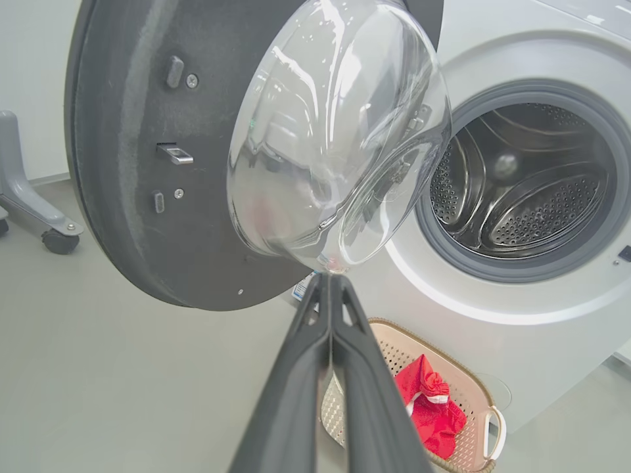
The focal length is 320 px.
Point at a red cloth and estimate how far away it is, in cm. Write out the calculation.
Location: (438, 418)
Edges: (408, 365), (454, 448)
Size in pixels = √((454 − 408)² + (448 − 365)²) = 95 px
Physical size ≈ 16.9 cm
Distance from the camera = focal length × physical size / size in pixels = 320 × 16.9 / 95 = 56.9 cm
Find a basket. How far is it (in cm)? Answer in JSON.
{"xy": [403, 347], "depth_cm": 65.5}
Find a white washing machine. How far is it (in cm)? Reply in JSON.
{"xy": [616, 211], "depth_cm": 47.3}
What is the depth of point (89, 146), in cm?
17.7
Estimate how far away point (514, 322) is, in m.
0.58
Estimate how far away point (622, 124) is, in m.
0.43
